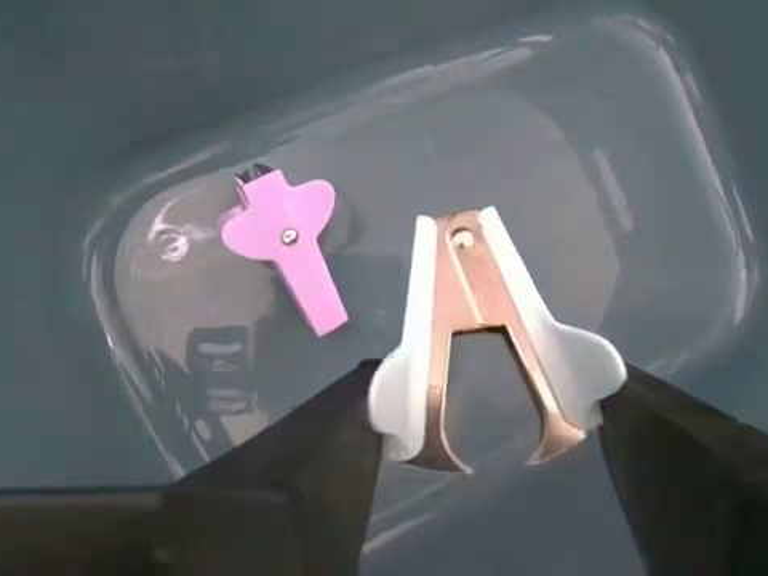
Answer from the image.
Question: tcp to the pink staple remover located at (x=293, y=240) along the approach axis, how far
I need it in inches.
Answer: 2.0 inches

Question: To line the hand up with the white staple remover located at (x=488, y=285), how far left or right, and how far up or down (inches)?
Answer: 0.1 inches to the left and 0.9 inches up

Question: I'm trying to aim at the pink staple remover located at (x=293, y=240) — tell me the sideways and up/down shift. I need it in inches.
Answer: 2.1 inches to the left and 0.7 inches up

